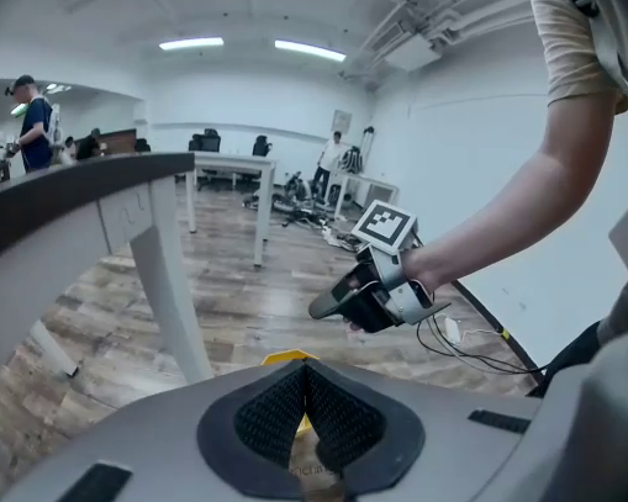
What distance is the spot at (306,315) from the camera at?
1.060 m.
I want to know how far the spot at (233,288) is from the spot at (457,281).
2.253 m.
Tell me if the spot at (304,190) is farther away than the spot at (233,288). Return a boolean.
True
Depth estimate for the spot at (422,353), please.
0.946 m.
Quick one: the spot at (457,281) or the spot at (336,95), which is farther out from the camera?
The spot at (336,95).
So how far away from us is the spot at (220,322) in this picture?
0.856 m.
